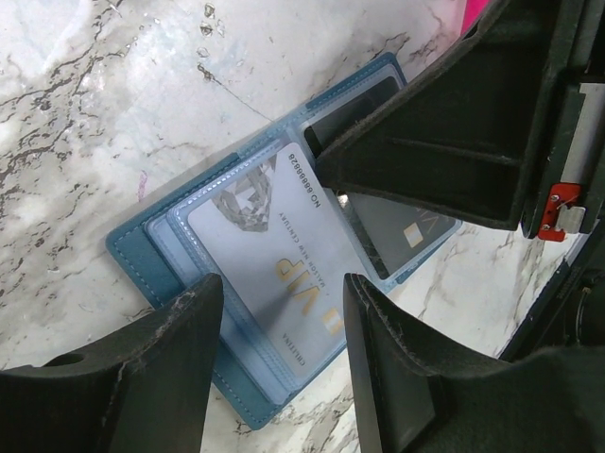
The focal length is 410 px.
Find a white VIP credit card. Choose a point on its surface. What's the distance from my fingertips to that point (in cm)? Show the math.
Where the fingertips would meet: pixel (284, 283), depth ≈ 14.9 cm
White VIP credit card: pixel (268, 230), depth ≈ 16.5 cm
Forward = object depth − fingertip depth = 16.5 − 14.9 = 1.6 cm
Right of the fingertips ≈ -0.7 cm
Down from the fingertips ≈ -1.9 cm
Total distance = √(forward² + right² + down²) = √(1.6² + (-0.7)² + (-1.9)²) = 2.6 cm
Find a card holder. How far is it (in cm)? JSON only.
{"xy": [388, 233], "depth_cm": 20.0}
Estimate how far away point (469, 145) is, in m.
0.139
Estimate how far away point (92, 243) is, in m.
0.142
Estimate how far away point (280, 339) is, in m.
0.173
